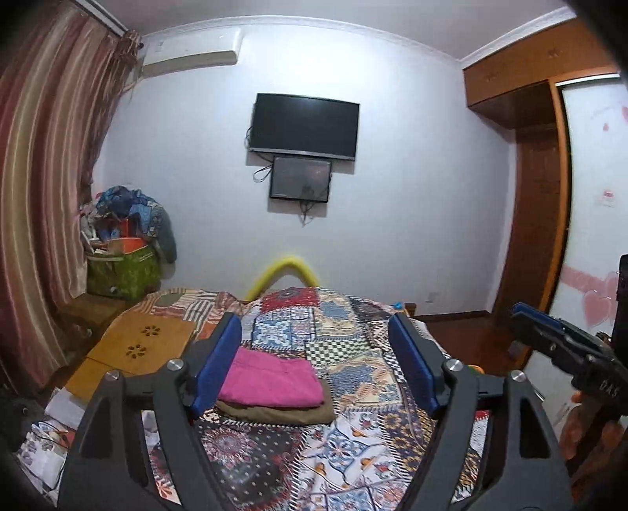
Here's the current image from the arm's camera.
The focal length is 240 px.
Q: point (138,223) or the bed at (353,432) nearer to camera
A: The bed at (353,432).
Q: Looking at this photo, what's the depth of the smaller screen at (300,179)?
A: 155.8 centimetres.
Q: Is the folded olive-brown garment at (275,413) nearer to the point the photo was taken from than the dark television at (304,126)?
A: Yes.
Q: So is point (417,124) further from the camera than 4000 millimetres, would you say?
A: No.
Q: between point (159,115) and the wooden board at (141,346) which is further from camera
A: Point (159,115).
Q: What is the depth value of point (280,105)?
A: 141.7 centimetres.
